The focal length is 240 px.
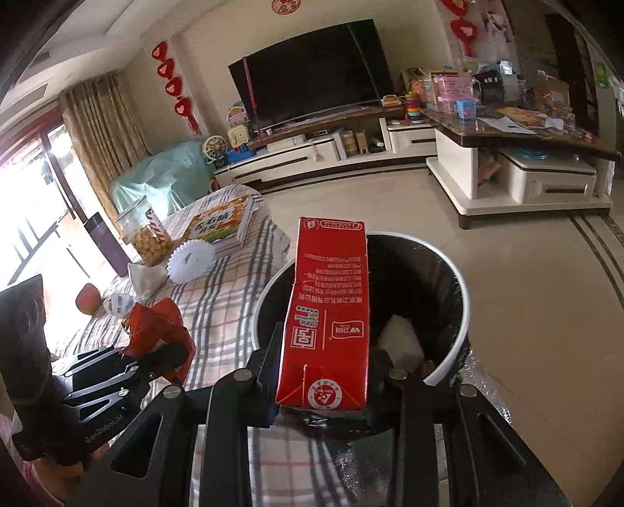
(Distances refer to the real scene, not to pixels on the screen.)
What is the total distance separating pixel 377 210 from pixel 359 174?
538 mm

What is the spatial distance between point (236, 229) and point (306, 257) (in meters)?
0.335

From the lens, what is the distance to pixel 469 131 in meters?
0.670

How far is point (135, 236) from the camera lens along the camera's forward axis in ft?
1.445

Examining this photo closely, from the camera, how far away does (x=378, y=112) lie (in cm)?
138.6

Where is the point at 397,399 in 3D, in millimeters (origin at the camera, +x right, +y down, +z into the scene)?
(28, 45, 70)

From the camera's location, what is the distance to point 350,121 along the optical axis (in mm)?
1469

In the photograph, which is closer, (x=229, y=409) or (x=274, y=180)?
(x=229, y=409)

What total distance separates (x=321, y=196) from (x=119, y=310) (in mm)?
1449

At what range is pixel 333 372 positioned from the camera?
0.244 ft

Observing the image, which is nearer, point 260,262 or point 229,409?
point 229,409

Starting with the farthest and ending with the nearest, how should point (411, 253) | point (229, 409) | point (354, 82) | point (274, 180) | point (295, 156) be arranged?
point (274, 180), point (295, 156), point (354, 82), point (411, 253), point (229, 409)

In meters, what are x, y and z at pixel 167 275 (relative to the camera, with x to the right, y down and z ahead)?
(-0.294, 0.015, 0.405)

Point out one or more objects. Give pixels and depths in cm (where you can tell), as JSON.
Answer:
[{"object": "white block", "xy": [400, 339], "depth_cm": 25.1}, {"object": "red carton", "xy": [330, 316], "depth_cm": 8.5}, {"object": "apple", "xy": [88, 298]}, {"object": "wrapper", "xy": [156, 332], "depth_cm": 13.9}]

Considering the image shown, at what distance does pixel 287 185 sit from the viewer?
6.182ft

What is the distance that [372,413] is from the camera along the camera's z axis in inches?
2.62

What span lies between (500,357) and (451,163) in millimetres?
974

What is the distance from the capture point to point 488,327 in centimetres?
60.1
